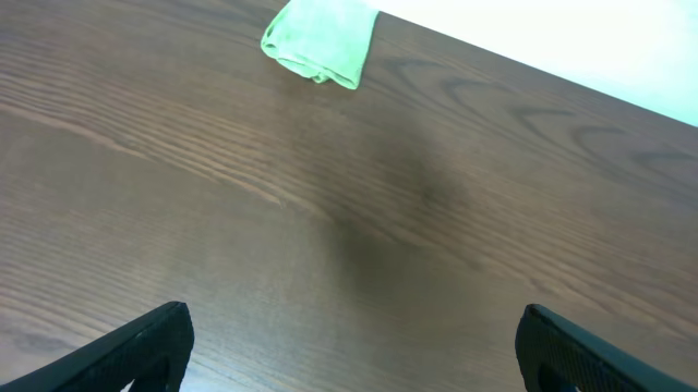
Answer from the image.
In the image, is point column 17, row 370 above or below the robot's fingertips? In the image, point column 17, row 370 is below the robot's fingertips.
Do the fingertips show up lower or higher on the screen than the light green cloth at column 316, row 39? In the shot, the fingertips appear lower than the light green cloth at column 316, row 39.
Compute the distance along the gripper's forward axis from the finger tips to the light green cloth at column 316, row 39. Still 42.1 cm.
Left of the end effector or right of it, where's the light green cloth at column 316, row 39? Pretty sure it's left.
